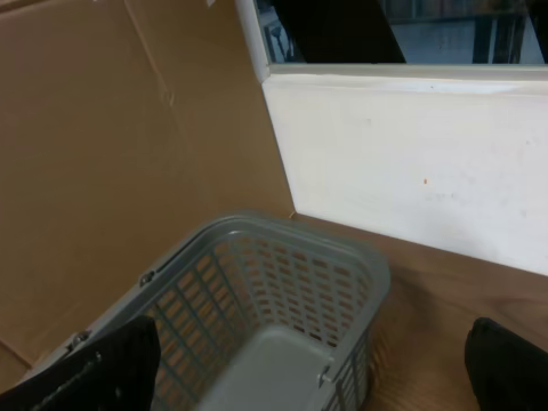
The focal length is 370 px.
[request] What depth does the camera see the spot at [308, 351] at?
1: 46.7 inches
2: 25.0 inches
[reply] 2
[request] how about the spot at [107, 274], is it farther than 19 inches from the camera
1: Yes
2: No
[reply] 1
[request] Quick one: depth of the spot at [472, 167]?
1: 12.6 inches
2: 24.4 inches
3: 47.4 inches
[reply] 2
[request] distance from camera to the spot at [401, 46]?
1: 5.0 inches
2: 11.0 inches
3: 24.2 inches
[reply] 3
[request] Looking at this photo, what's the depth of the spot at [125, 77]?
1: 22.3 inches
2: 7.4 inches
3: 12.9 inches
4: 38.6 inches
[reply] 1
